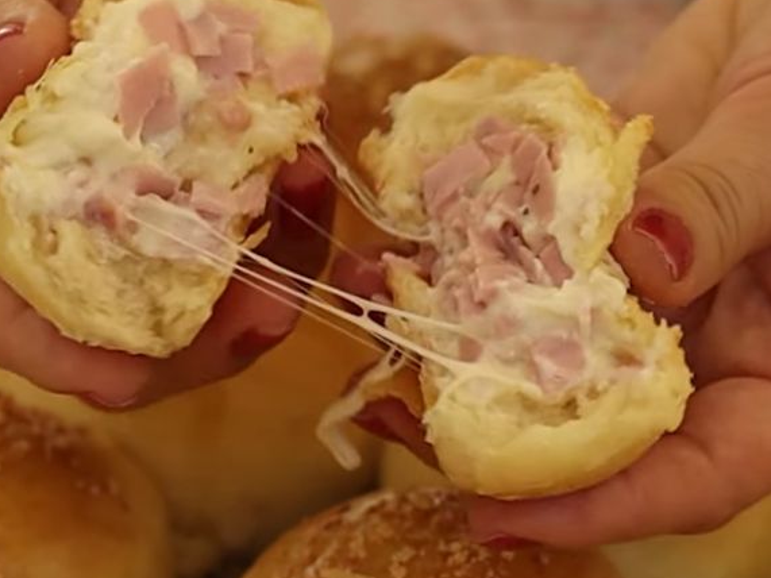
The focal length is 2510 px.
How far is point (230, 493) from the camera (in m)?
0.57
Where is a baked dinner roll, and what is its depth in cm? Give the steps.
Location: (519, 280)
Endpoints: (475, 57), (561, 490)
Size in pixels = √((561 − 475)² + (490 − 57)²) = 441 px
True size ≈ 7.5 cm
Depth = focal length × true size ÷ size in pixels = 2510 × 7.5 ÷ 441 = 42.7 cm
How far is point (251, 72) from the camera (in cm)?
43.7
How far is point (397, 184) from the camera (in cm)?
44.5
